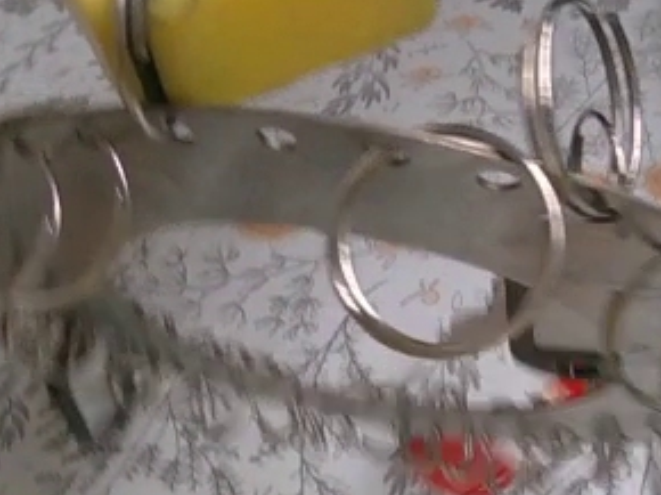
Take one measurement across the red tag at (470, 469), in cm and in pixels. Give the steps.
Real size ≈ 3.7 cm
Edge pixels: (418, 469), (513, 469)
Apparent size = 513 − 418 = 95 px
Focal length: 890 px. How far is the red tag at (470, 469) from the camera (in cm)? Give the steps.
Depth = focal length × real size ÷ apparent size = 890 × 3.7 ÷ 95 = 34.7 cm
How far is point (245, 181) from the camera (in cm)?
9.7
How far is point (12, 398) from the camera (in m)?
0.406
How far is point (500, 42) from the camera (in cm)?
54.1
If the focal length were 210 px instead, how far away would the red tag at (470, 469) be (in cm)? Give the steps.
Depth = focal length × real size ÷ apparent size = 210 × 3.7 ÷ 95 = 8.2 cm
